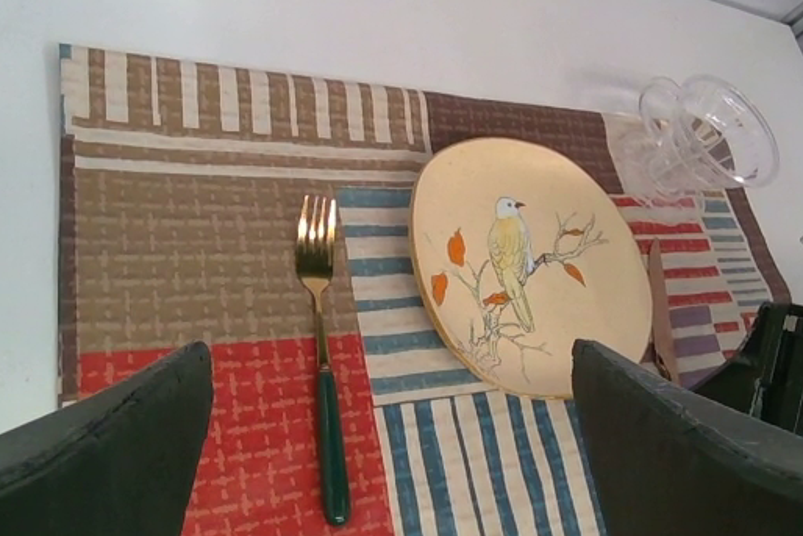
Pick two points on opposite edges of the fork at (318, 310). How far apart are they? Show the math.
Real size: about 19.9 cm
Endpoints: (313, 195), (330, 523)
Size in the image = sqrt((330 - 313)^2 + (523 - 195)^2) = 328 px
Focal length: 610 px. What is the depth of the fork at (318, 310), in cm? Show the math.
Depth = focal length * real size / size in the image = 610 * 19.9 / 328 = 37.0 cm
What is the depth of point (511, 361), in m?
0.399
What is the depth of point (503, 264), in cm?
43.3
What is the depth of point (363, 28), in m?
0.475
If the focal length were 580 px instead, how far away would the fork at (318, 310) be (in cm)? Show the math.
Depth = focal length * real size / size in the image = 580 * 19.9 / 328 = 35.2 cm
